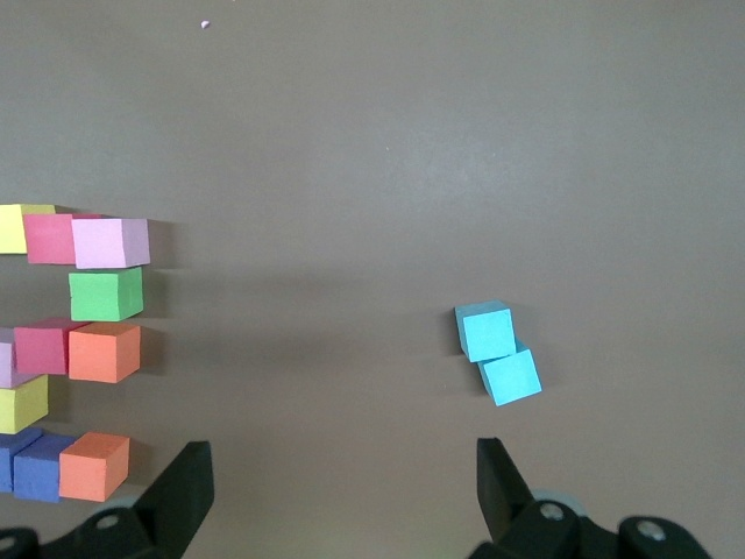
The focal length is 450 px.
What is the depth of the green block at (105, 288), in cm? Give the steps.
True size: about 6.1 cm
Opposite edges: (104, 270), (108, 320)
Size in the image = sqrt((108 - 104)^2 + (320 - 270)^2) = 50 px
Depth = focal length * true size / size in the image = 450 * 6.1 / 50 = 54.9 cm
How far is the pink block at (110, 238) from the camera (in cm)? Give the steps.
True size: about 5.8 cm
Opposite edges: (109, 219), (112, 268)
Size in the image = sqrt((112 - 109)^2 + (268 - 219)^2) = 49 px
Depth = focal length * true size / size in the image = 450 * 5.8 / 49 = 53.3 cm
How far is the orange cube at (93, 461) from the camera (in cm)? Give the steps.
True size: about 8.8 cm
Opposite edges: (92, 500), (95, 432)
Size in the image = sqrt((95 - 92)^2 + (500 - 432)^2) = 68 px
Depth = focal length * true size / size in the image = 450 * 8.8 / 68 = 58.2 cm
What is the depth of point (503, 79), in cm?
56.4
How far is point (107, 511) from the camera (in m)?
0.108
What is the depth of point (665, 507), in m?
0.649
